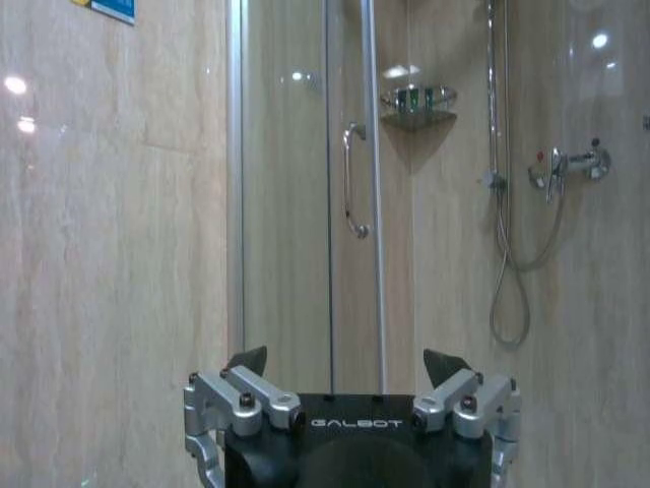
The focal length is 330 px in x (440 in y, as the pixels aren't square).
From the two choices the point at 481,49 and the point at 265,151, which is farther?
the point at 481,49

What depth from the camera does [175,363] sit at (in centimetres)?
80.4

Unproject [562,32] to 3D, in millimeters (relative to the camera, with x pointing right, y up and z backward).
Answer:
(772, 534, -1090)

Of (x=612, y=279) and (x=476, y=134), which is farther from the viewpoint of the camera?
(x=476, y=134)

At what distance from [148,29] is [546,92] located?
3.992 feet

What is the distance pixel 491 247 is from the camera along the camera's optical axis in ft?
3.96

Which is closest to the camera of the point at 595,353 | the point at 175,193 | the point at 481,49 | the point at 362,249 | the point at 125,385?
the point at 362,249

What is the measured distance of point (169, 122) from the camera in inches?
32.09

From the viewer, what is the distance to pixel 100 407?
27.78 inches

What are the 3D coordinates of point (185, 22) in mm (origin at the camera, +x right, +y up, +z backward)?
(-371, 433, -847)

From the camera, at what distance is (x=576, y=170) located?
1014mm

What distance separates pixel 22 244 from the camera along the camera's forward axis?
0.64m

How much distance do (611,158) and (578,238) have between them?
19.7 centimetres

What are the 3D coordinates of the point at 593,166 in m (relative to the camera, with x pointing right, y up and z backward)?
(0.802, 0.184, -0.996)

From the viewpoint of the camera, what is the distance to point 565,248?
1.05 metres

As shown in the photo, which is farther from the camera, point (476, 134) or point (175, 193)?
point (476, 134)

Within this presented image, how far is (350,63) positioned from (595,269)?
0.91 metres

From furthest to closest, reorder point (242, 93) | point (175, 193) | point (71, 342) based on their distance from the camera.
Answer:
1. point (242, 93)
2. point (175, 193)
3. point (71, 342)

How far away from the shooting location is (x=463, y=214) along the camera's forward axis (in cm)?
128.8

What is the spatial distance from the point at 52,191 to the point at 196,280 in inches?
12.61

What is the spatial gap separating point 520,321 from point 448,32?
0.91 m

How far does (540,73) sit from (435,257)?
1.985 feet

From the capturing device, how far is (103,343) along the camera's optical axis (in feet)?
2.34
